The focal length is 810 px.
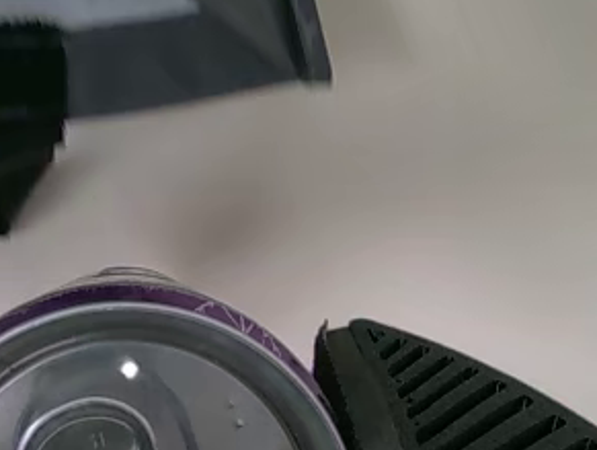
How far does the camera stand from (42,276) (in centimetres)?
31.4

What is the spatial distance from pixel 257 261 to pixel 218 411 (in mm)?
235

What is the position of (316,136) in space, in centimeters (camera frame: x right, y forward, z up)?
(0.7, 34.3, 3.6)

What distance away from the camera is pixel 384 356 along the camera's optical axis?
110mm

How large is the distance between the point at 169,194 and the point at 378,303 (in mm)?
96

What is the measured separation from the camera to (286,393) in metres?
0.10

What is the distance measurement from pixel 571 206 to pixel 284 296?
0.413 feet

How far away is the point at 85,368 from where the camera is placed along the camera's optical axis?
9.1 cm

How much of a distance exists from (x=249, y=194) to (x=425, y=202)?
7.3cm

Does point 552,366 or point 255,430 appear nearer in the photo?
point 255,430

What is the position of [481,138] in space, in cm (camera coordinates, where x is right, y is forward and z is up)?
(7.5, 35.3, 3.5)

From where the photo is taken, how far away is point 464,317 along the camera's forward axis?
336mm

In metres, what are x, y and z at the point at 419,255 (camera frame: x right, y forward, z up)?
(0.048, 0.339, -0.013)

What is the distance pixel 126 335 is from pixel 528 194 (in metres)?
0.28

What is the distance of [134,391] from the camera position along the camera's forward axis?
0.09m

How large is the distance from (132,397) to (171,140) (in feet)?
0.82

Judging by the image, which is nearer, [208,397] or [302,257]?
[208,397]

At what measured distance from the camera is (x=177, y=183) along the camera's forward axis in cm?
33.0

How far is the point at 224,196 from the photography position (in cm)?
33.2

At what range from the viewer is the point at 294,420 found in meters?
0.10

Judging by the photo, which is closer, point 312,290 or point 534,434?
point 534,434
